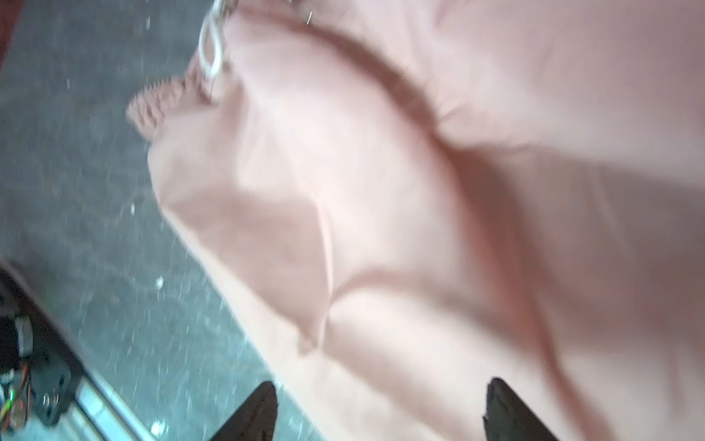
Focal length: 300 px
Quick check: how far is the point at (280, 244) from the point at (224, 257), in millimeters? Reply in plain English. Roughly 38 mm in a straight line.
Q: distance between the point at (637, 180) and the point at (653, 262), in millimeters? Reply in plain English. It's about 43 mm.
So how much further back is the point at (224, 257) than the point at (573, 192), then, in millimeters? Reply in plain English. Around 46 mm deeper.
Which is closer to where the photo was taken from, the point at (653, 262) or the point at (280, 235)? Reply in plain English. The point at (653, 262) is closer to the camera.
